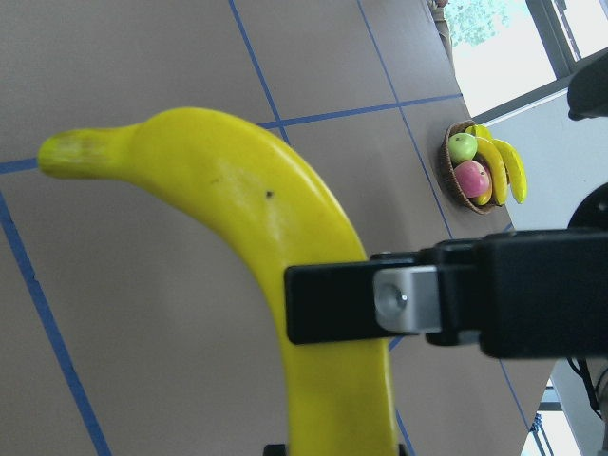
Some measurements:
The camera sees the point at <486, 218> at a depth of 115 cm.
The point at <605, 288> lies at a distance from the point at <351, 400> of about 8 cm.
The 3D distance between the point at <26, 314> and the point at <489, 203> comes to 100 cm.
